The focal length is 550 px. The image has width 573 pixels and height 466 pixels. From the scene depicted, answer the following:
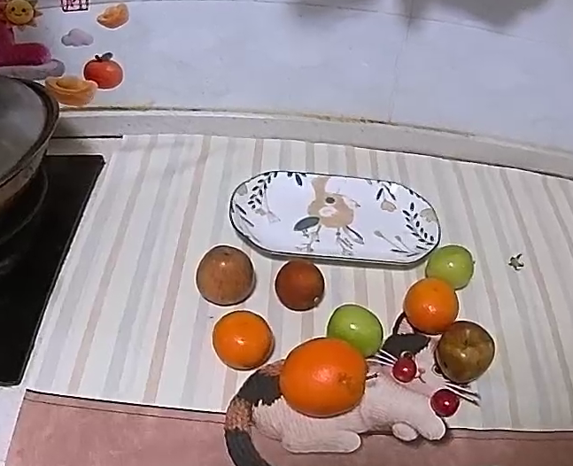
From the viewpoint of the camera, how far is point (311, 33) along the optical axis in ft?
2.40

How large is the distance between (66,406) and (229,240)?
0.957 feet

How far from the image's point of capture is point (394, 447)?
0.50 m

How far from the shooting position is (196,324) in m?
0.59

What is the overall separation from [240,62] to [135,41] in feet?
0.51

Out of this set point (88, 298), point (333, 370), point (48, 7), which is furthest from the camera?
point (48, 7)

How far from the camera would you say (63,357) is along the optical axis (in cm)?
54.4

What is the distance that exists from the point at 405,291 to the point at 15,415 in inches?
18.54

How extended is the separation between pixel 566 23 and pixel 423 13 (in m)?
0.22

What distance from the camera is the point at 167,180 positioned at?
30.09 inches

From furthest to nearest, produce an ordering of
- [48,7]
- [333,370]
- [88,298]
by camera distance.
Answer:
[48,7] > [88,298] > [333,370]

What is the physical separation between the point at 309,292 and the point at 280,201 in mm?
175

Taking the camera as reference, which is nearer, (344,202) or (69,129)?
(344,202)

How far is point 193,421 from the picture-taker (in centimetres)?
50.6

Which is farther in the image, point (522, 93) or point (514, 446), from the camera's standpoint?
point (522, 93)

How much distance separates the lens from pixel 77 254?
2.140 feet

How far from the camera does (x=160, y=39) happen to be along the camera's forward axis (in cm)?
73.7

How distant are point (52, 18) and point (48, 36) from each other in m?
0.03

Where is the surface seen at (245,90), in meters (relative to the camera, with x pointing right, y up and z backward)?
(-0.058, 0.217, -0.803)

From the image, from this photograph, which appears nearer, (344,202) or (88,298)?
(88,298)

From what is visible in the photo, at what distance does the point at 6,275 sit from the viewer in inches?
24.19

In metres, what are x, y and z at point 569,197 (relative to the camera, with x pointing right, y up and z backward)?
(0.477, 0.074, -0.830)

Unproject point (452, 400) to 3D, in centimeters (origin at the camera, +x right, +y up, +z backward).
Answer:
(17.7, -16.9, -52.8)
